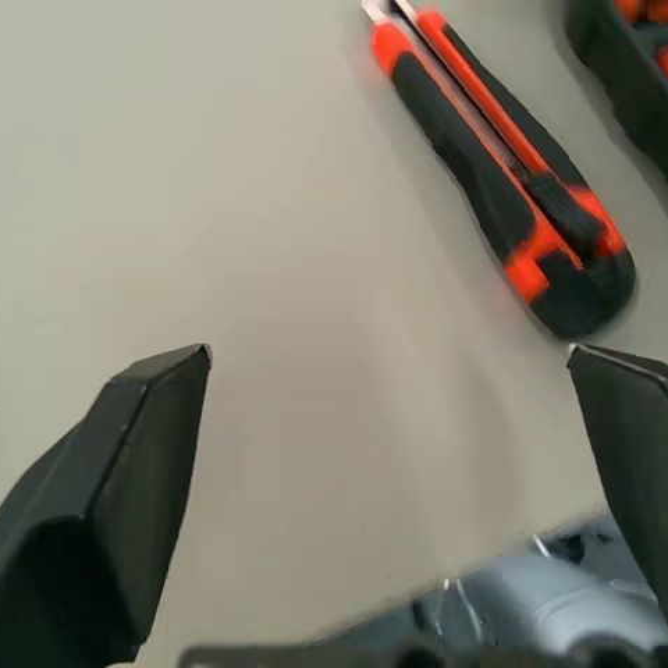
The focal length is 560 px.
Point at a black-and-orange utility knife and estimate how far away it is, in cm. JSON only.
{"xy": [558, 244], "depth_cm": 16.7}
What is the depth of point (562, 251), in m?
0.17
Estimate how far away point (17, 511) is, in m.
0.06
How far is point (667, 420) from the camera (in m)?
0.07
